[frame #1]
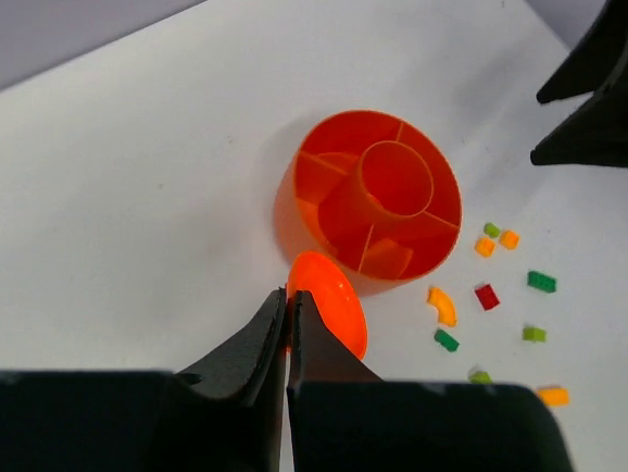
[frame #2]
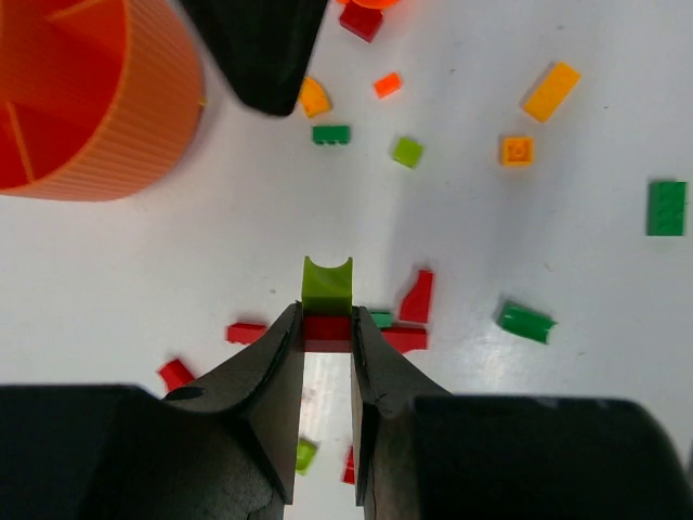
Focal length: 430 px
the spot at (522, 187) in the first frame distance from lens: 52.5 centimetres.
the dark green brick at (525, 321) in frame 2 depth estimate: 25.6 centimetres.
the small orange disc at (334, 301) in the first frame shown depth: 16.9 centimetres.
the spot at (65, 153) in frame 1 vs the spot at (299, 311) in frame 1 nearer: The spot at (299, 311) in frame 1.
